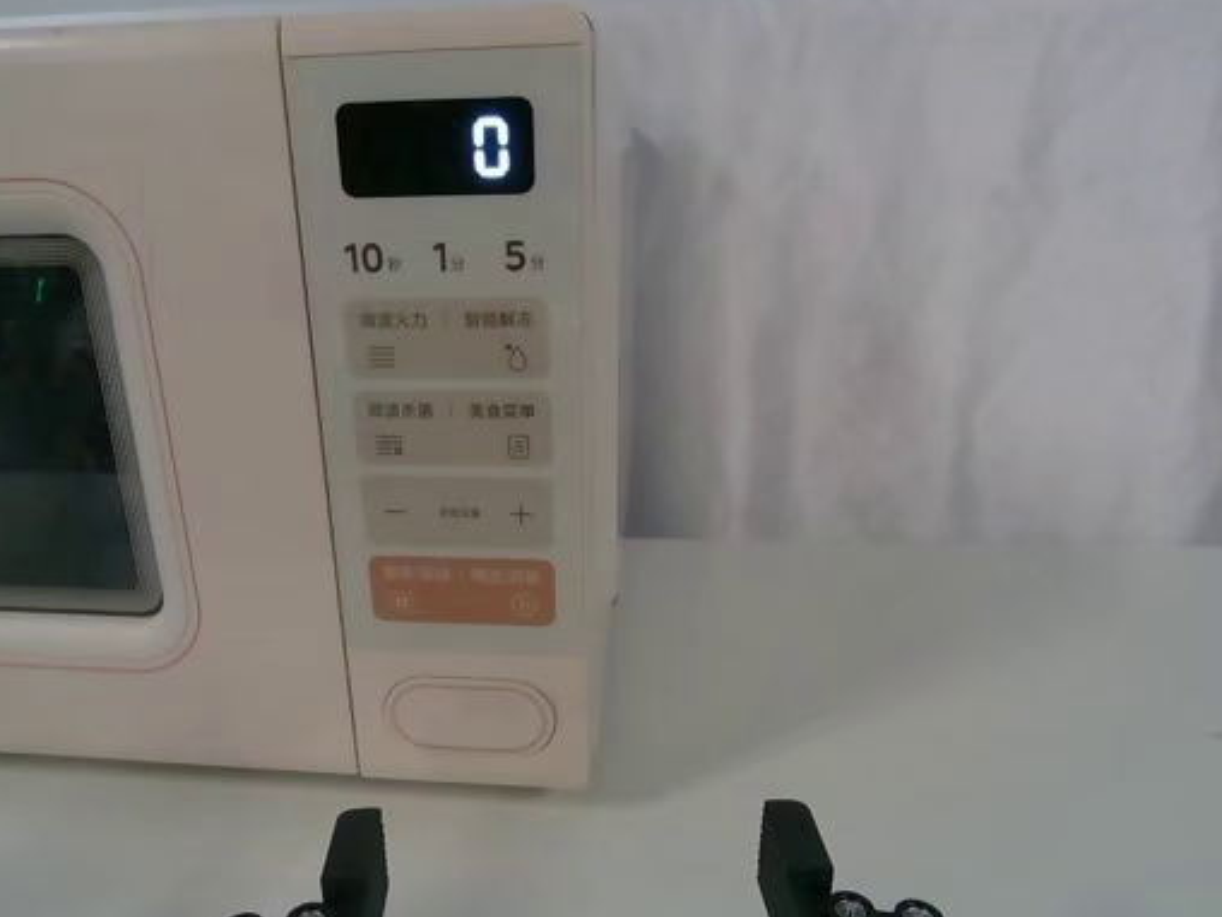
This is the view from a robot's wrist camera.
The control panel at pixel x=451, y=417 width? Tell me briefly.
It's about 8.1 centimeters across.
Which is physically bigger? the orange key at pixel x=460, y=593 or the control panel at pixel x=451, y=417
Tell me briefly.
Probably the control panel.
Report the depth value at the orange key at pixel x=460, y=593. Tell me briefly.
The camera is 29.7 centimeters from the orange key at pixel x=460, y=593.
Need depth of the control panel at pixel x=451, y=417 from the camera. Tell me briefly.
Depth: 27.6 centimeters.
